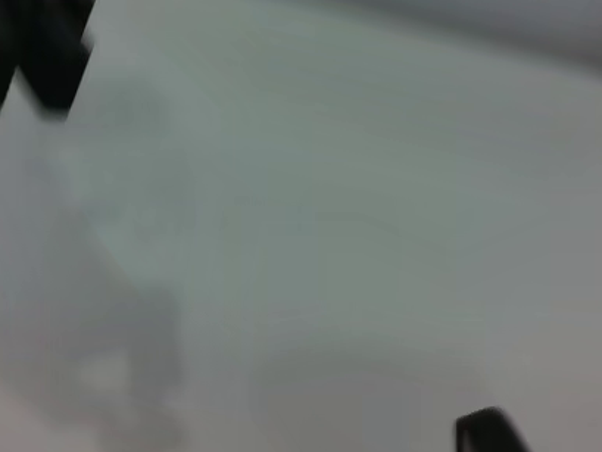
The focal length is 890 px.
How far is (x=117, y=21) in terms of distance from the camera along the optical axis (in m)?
0.538

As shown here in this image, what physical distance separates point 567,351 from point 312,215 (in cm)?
14.5

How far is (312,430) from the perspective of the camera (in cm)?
36.7

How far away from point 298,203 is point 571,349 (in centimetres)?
15.7

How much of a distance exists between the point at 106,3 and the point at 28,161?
16.6 cm

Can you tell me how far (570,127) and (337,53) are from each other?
0.176 m

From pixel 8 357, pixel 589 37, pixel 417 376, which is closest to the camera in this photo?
pixel 8 357

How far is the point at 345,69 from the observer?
588mm

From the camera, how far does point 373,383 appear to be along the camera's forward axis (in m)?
0.397

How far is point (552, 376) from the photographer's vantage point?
44.0 cm

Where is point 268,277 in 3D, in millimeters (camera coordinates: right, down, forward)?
(-15, 24, 422)

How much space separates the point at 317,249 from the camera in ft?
1.474

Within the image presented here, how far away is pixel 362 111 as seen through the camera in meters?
0.559

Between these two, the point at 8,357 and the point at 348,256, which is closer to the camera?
the point at 8,357

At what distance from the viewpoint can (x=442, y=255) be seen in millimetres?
480

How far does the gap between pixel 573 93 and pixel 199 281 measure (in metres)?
0.393

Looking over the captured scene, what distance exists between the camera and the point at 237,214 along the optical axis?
1.470 feet

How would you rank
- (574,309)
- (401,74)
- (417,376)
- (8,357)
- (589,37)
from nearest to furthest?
(8,357)
(417,376)
(574,309)
(401,74)
(589,37)

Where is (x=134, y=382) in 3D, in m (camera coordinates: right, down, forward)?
(-0.065, 0.061, 0.353)

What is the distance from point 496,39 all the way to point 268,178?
31.9 cm

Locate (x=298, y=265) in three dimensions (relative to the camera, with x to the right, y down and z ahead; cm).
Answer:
(-0.1, 1.9, 43.5)

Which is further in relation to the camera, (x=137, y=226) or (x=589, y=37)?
(x=589, y=37)
